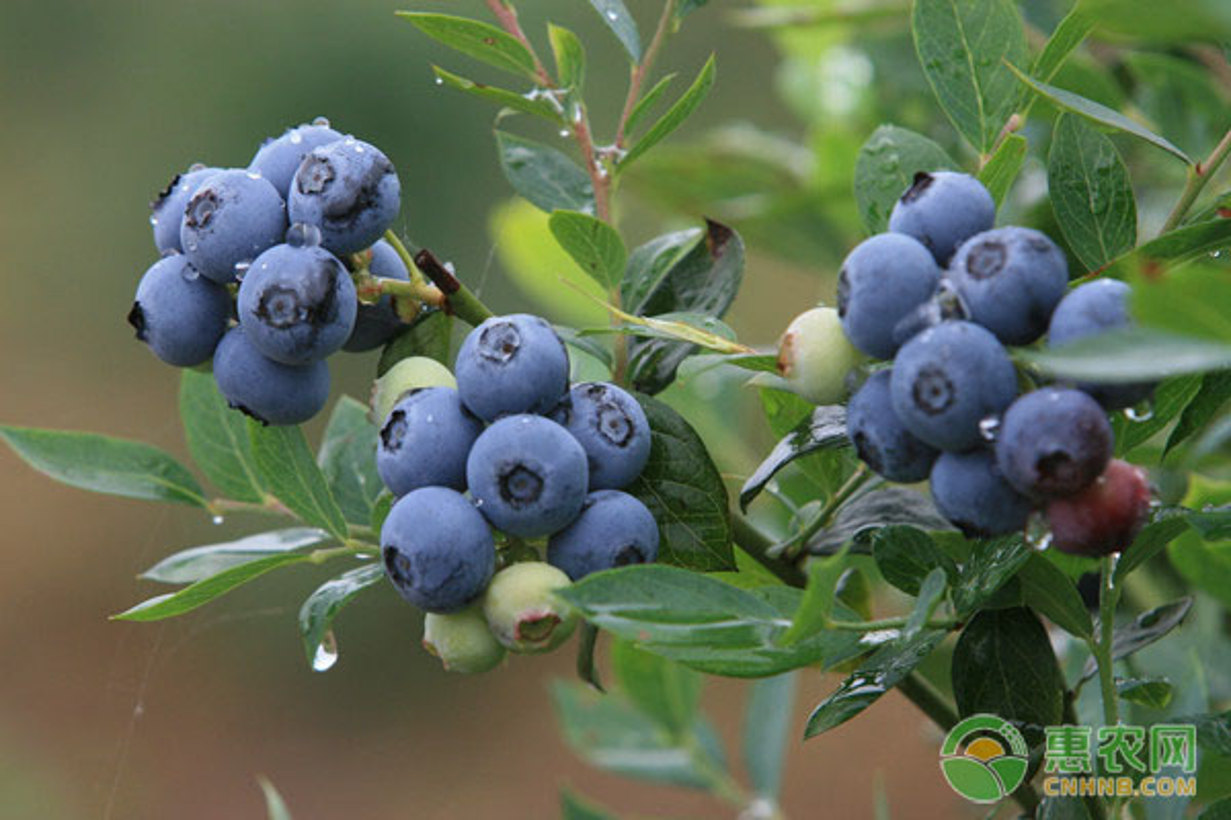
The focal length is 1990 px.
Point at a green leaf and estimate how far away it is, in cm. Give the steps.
Pixel: (706, 622)
Edge pixels: (559, 593), (862, 650)
Apparent size = √((862 - 559)² + (650 - 593)²) = 308 px
Real size ≈ 3.9 cm
Distance from the camera = focal length × real size / apparent size = 1990 × 3.9 / 308 = 25.2 cm
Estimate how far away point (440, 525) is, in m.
0.263
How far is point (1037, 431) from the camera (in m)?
0.228
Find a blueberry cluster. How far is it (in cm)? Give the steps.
Pixel: (973, 374)
Edge pixels: (895, 206), (1080, 550)
Apparent size = √((1080 - 895)² + (550 - 206)²) = 391 px
Real size ≈ 4.7 cm
Distance from the camera = focal length × real size / apparent size = 1990 × 4.7 / 391 = 23.9 cm
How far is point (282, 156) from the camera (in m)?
0.282
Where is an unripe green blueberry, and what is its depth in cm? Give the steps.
Pixel: (817, 355)
Edge pixels: (813, 308), (821, 402)
Apparent size = √((821 - 813)² + (402 - 308)²) = 94 px
Real size ≈ 1.3 cm
Distance from the camera = focal length × real size / apparent size = 1990 × 1.3 / 94 = 27.5 cm
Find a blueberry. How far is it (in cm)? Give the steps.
Pixel: (950, 384)
Edge pixels: (911, 431), (991, 335)
Apparent size = √((991 - 911)² + (431 - 335)²) = 125 px
Real size ≈ 1.5 cm
Distance from the camera = focal length × real size / apparent size = 1990 × 1.5 / 125 = 23.9 cm
